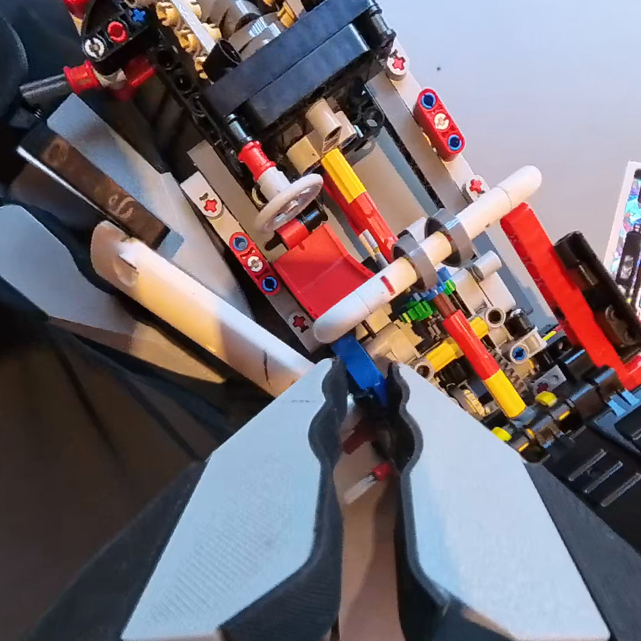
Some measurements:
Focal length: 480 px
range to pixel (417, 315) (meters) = 0.15
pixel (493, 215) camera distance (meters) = 0.14
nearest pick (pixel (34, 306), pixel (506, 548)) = pixel (506, 548)
